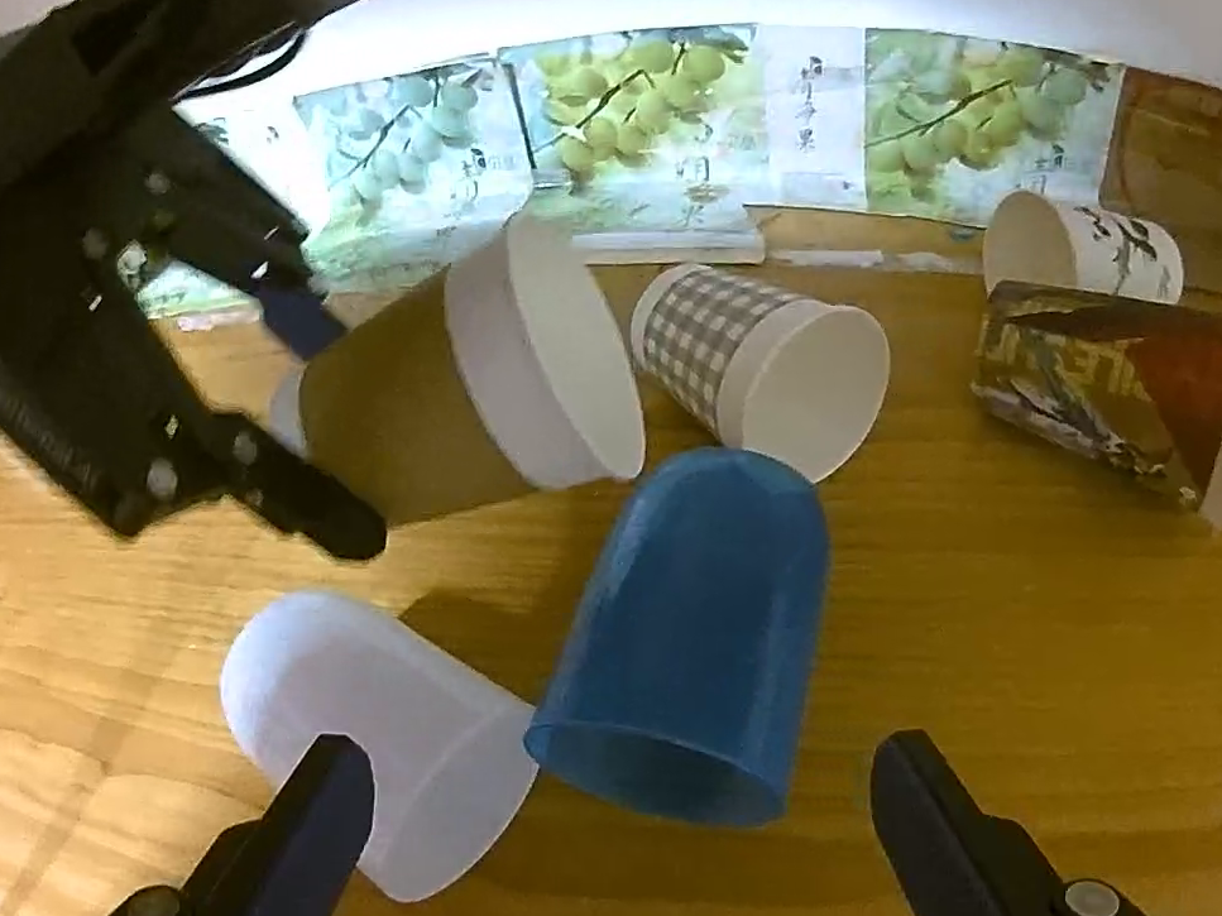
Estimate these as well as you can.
Does the blue cup at <672, 705> have a width larger than 13 cm?
Answer: no
Okay, and how long is the blue cup at <672, 705>, in cm? Number only.
Answer: 10.8
Which of these is closer to the viewer: the blue cup at <672, 705> or the small white cup at <785, 375>?
Answer: blue cup
